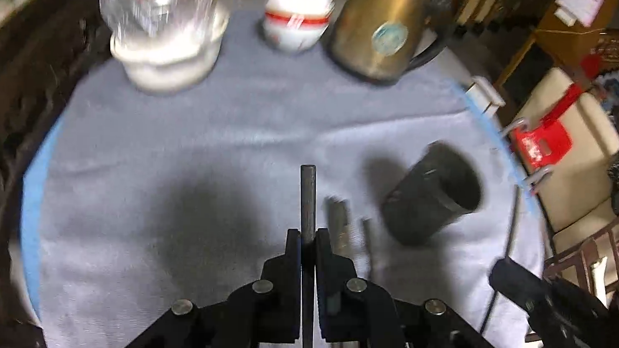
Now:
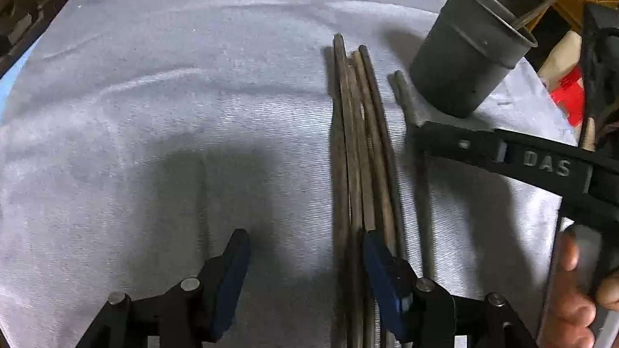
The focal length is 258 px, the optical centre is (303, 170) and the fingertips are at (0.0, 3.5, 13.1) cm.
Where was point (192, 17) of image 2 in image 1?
[204, 160]
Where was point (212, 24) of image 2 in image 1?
[220, 171]
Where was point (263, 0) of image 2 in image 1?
[263, 136]
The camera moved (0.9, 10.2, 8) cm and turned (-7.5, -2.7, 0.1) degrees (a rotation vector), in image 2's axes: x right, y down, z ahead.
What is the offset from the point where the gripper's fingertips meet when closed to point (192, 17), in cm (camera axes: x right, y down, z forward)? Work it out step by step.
In image 1: (204, 160)
Lens distortion: too large to triangulate
Estimated depth ~ 20.6 cm
Right of the camera ~ -11.1 cm
Down from the camera ~ -15.3 cm
From the fingertips = (right, down, depth) - fingertips = (-11.1, -15.3, 20.6) - (0.0, 3.5, 13.1) = (-11.1, -18.8, 7.5) cm
Between the fingers? no
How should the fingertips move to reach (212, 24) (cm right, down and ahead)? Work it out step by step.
In image 1: (220, 171)
Lens distortion: too large to triangulate
Estimated depth ~ 20.3 cm
Right of the camera ~ -8.6 cm
Down from the camera ~ -13.8 cm
From the fingertips = (right, down, depth) - fingertips = (-8.6, -13.8, 20.3) - (0.0, 3.5, 13.1) = (-8.6, -17.3, 7.2) cm
Between the fingers? no
